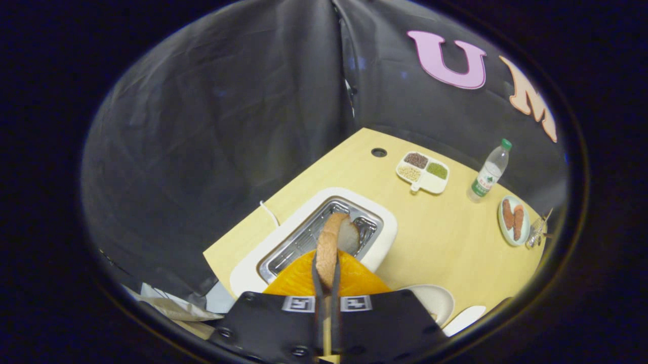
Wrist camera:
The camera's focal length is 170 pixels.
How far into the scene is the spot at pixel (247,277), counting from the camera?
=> approximately 0.131 m
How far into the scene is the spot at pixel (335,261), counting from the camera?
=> approximately 0.109 m
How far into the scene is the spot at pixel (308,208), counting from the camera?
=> approximately 0.202 m
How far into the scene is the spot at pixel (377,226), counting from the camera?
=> approximately 0.171 m
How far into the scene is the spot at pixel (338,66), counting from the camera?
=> approximately 0.491 m
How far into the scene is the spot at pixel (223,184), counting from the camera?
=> approximately 0.529 m
